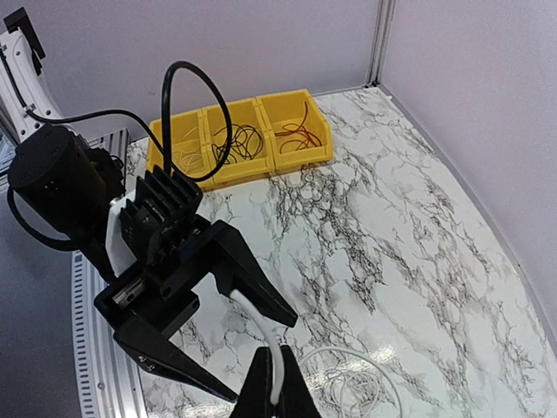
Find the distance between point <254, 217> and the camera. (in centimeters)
Point <254, 217> sits about 55.0 centimeters away.
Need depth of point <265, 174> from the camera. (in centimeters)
It's roughly 60.8 centimeters from the lens.
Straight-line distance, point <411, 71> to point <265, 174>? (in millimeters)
470 millimeters
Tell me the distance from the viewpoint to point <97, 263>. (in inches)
Estimated at 8.0 inches.
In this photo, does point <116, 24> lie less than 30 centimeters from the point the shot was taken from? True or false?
False.
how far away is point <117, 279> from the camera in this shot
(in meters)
That's 0.169 meters.
